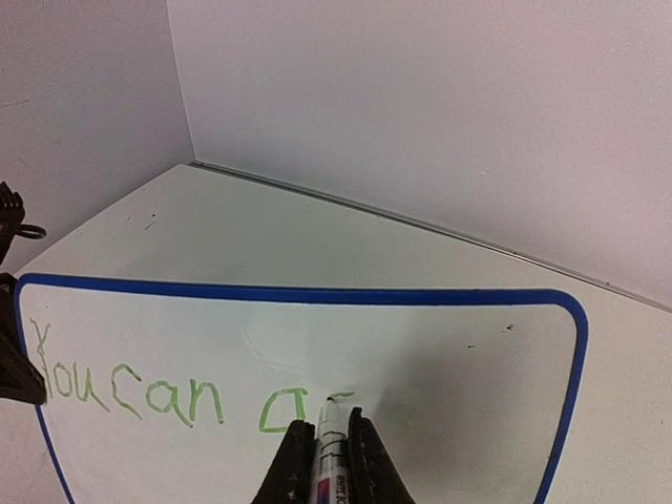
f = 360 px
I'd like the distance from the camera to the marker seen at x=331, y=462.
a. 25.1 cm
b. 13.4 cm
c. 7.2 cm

c.

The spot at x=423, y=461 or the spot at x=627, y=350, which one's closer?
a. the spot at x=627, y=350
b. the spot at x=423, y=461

b.

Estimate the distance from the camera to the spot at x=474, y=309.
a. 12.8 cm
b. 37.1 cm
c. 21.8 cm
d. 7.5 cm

a.

